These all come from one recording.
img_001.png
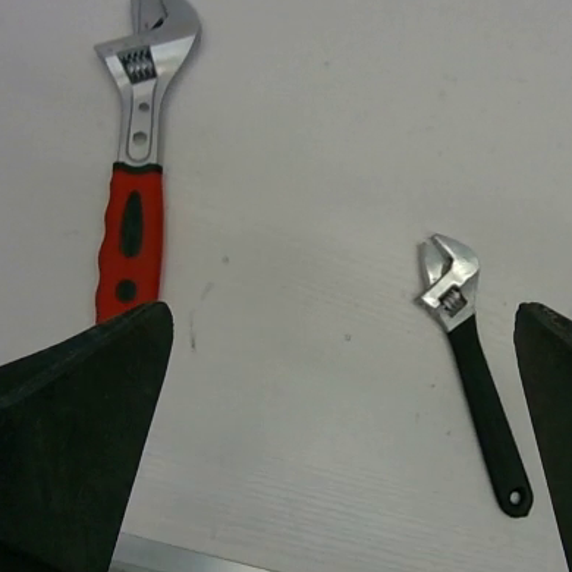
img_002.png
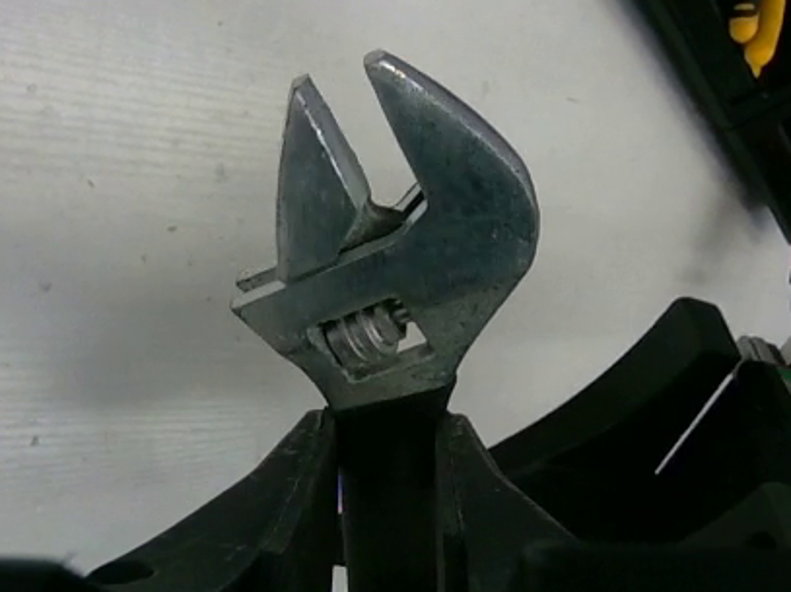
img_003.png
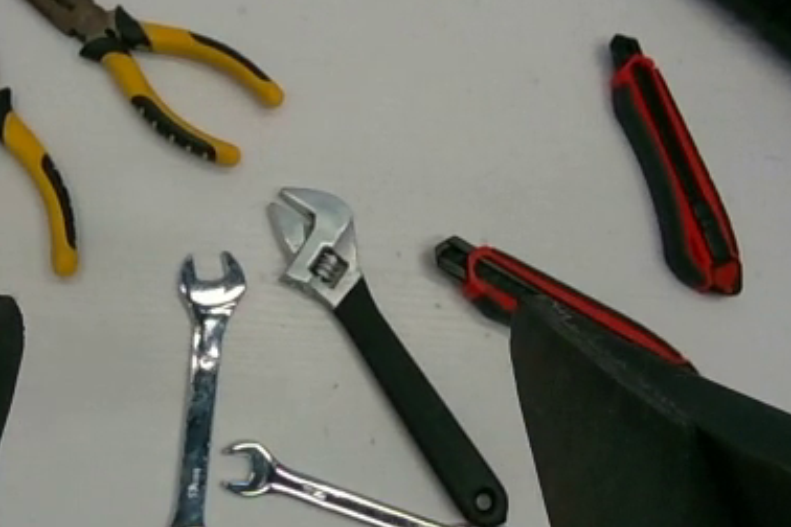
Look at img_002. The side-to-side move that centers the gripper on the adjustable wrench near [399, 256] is 0.003 m to the right.
